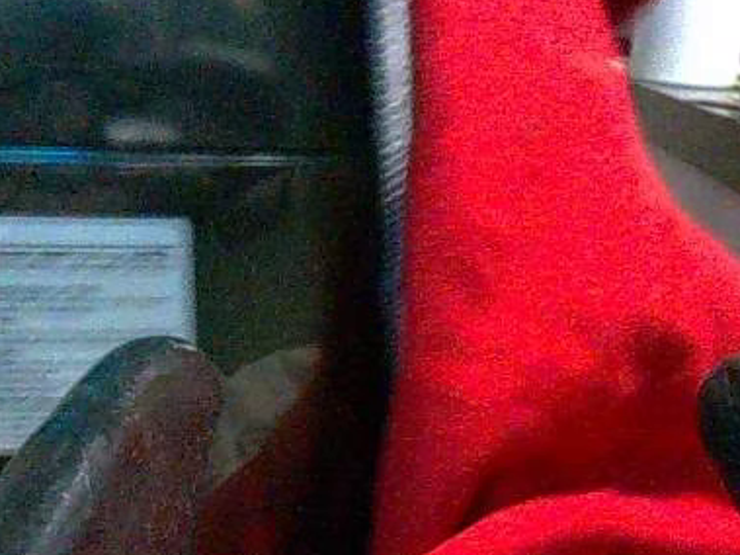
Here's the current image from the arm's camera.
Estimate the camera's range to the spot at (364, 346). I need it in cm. Around 18 centimeters
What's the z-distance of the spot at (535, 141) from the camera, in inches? Around 6 inches
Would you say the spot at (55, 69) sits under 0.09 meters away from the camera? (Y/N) N
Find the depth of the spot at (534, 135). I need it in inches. Around 6 inches
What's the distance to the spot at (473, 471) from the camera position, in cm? Around 15 centimeters
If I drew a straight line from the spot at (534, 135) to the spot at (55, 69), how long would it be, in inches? Around 4 inches
